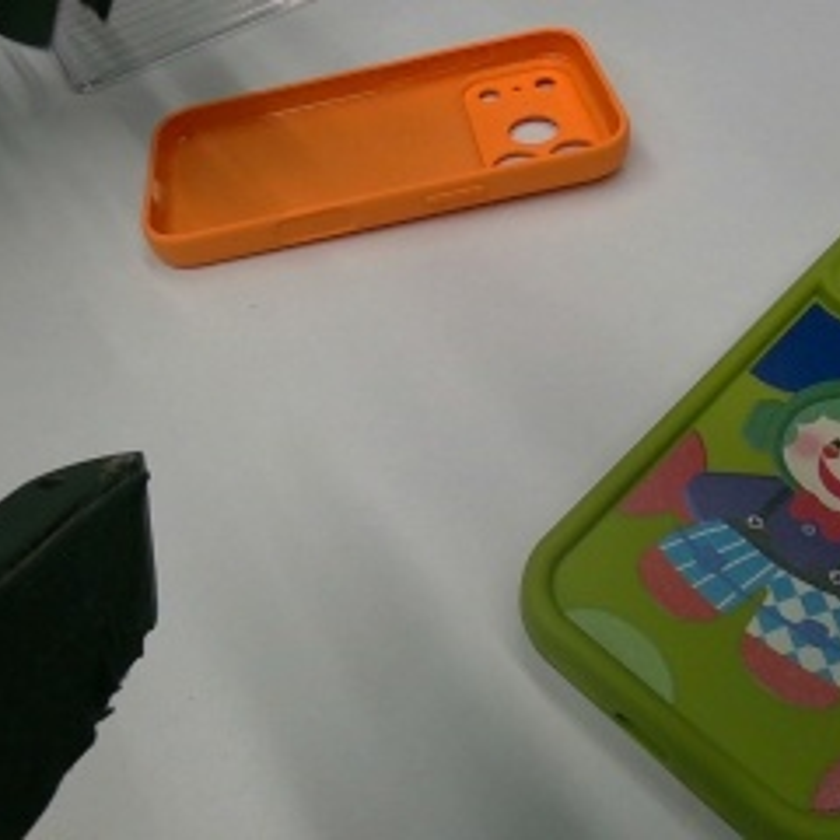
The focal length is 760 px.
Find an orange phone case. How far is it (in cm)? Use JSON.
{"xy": [390, 141], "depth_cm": 25.9}
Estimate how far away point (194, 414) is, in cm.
20.0
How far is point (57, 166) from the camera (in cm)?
27.6
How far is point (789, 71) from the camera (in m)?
0.263
